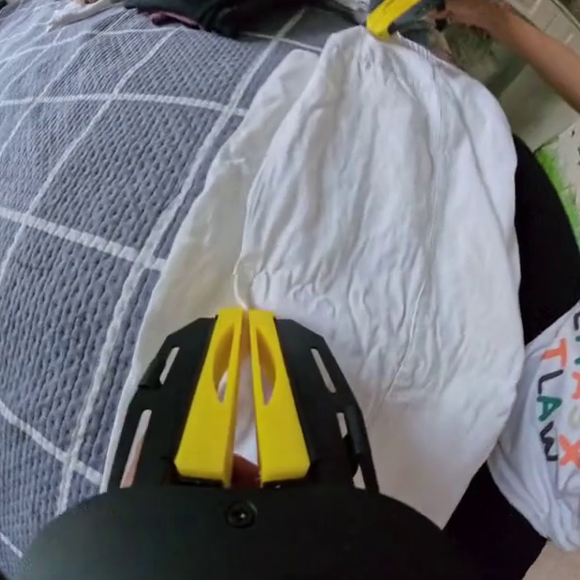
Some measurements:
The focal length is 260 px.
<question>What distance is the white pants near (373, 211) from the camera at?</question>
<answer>20.5 cm.</answer>
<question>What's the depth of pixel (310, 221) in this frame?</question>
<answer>19.3 cm.</answer>
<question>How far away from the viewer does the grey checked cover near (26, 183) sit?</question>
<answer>17.9 cm.</answer>
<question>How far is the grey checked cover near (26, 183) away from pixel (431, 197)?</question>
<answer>40.8 cm.</answer>
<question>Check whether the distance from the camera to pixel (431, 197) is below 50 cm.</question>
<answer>Yes.</answer>
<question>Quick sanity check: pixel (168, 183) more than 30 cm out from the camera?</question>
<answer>No.</answer>
